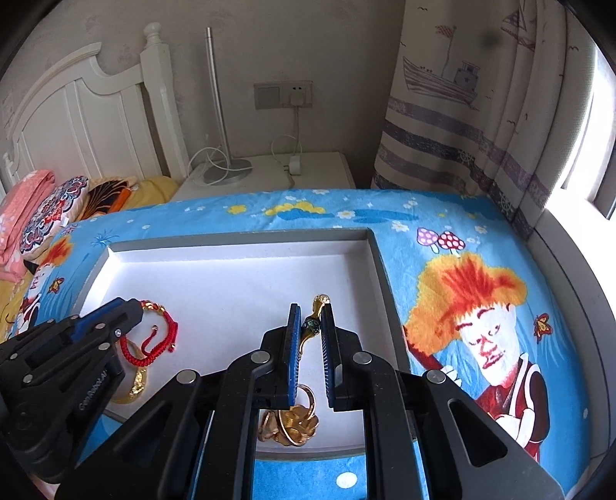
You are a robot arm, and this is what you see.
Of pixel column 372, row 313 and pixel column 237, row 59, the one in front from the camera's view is pixel column 372, row 313.
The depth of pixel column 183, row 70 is 49 centimetres.
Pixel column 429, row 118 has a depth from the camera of 36 centimetres.
